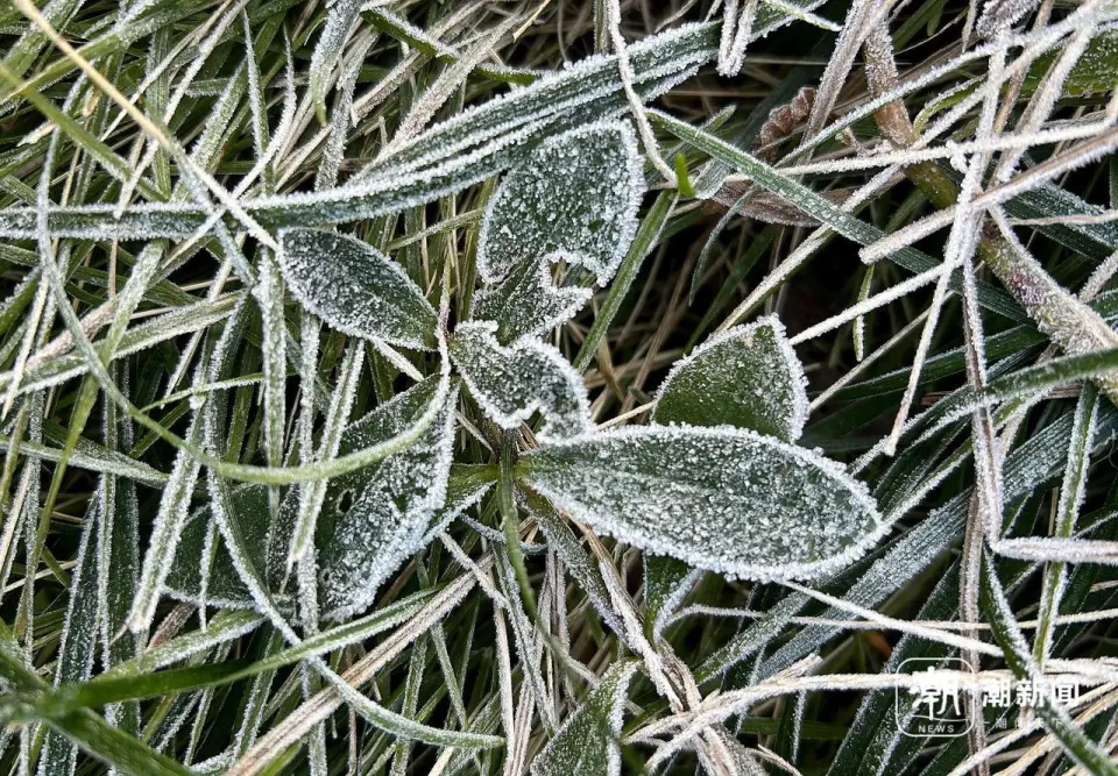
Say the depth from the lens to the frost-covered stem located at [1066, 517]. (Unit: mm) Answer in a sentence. In camera coordinates, the frost-covered stem located at [1066, 517] has a depth of 161 millimeters.
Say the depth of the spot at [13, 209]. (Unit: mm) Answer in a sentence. In camera coordinates, the spot at [13, 209] has a depth of 169 millimeters.
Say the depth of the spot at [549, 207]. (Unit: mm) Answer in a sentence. In camera coordinates, the spot at [549, 207] has a depth of 161 millimeters.
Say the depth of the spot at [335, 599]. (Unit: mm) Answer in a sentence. In camera coordinates, the spot at [335, 599] has a depth of 162 millimeters.
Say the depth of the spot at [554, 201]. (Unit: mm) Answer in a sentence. In camera coordinates, the spot at [554, 201] has a depth of 161 millimeters.
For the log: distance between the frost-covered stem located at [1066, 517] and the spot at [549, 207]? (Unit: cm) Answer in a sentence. The vector from the frost-covered stem located at [1066, 517] to the spot at [549, 207] has a length of 8.2 centimeters.
